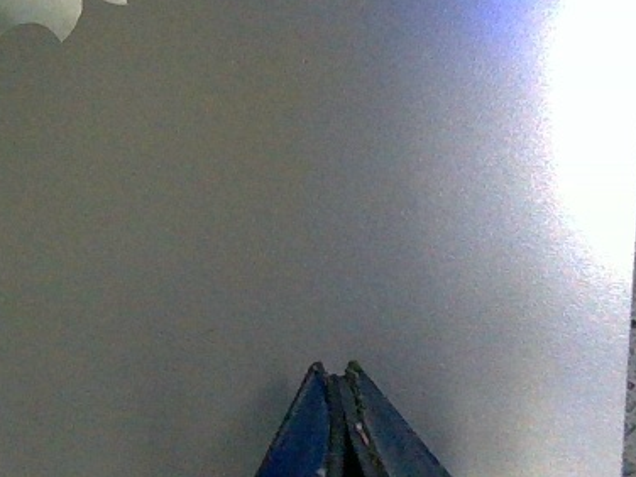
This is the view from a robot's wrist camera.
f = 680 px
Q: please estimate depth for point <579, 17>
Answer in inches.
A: Approximately 3.9 inches.
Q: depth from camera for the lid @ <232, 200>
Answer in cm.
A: Maybe 10.6 centimetres.
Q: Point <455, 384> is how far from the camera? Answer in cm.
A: Looks like 10.4 centimetres.
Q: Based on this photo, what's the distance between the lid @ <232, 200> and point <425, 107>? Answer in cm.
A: approx 3.3 centimetres
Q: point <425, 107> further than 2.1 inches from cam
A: yes
